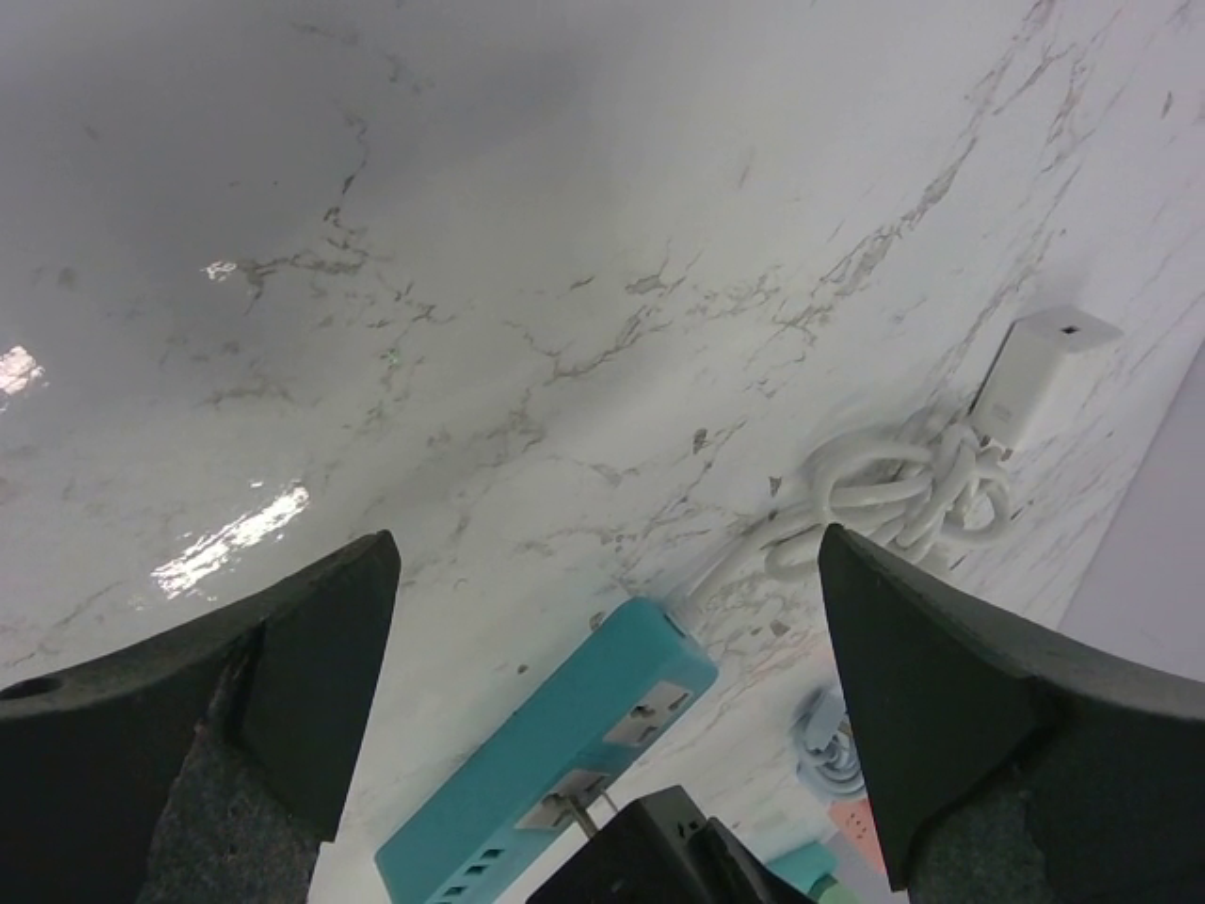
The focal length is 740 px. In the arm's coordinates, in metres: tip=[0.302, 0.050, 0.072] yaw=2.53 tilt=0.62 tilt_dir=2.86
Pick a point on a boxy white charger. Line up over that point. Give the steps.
Boxy white charger: pixel (1057, 349)
Spot straight below the gripper: (468, 395)
Error right in the picture ≈ 0.267 m
Error up in the picture ≈ -0.064 m (measured parallel to the ground, though from here the point appears above the landing spot)
Picture right, in the arm's axes = (cos(yaw), sin(yaw)) = (cos(2.53), sin(2.53)) = (-0.819, 0.574)
Picture up, in the arm's axes = (-sin(yaw), cos(yaw)) = (-0.574, -0.819)
Move = error right × picture right + error up × picture up = 0.267 × (-0.819, 0.574) + (-0.064) × (-0.574, -0.819) = (-0.182, 0.206) m
Goal = tip + move = (0.302, 0.050) + (-0.182, 0.206) = (0.120, 0.256) m
Length of the move = √((-0.182)² + 0.206²) = 0.275 m
Lined up already (within 0.02 m)? 0.275 ≥ 0.02, so no
